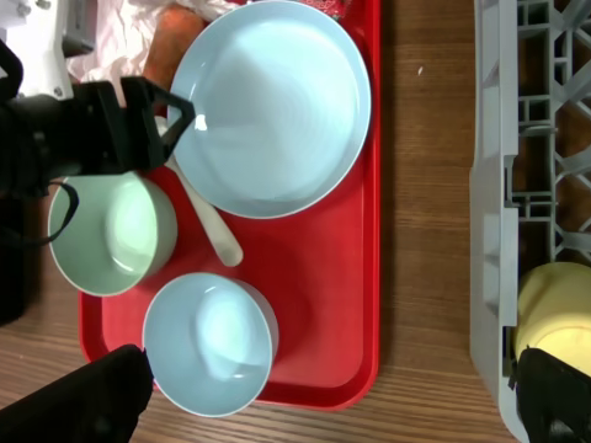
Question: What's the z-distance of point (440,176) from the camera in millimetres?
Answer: Approx. 316 millimetres.

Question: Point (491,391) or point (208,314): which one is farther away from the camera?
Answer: Point (208,314).

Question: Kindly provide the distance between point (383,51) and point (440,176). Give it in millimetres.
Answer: Approx. 116 millimetres.

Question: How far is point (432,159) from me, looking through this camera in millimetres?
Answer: Approx. 318 millimetres.

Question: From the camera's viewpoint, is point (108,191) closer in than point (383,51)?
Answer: No.

